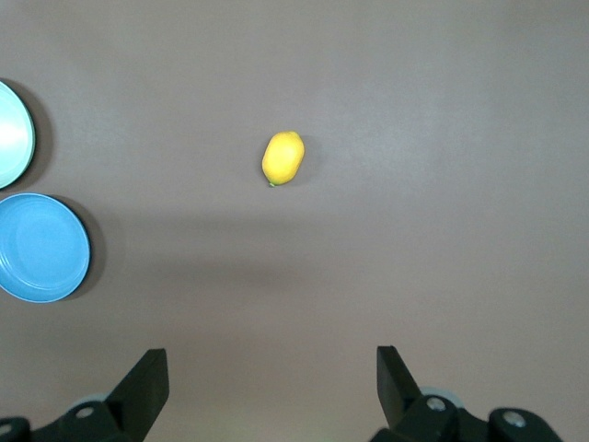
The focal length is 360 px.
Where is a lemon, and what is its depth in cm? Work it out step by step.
Position in the image: (285, 151)
Edge pixels: (270, 185), (293, 131)
Size in the image = √((293 − 270)² + (185 − 131)²) = 59 px
Real size ≈ 9.2 cm
Depth = focal length × real size / size in the image = 360 × 9.2 / 59 = 56.1 cm
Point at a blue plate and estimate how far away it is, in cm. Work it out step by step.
Position in the image: (43, 238)
Edge pixels: (45, 195), (45, 302)
Size in the image = 302 − 195 = 107 px
Real size ≈ 19.1 cm
Depth = focal length × real size / size in the image = 360 × 19.1 / 107 = 64.3 cm
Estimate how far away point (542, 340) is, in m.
0.62
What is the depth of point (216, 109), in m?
0.59
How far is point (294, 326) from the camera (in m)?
0.64
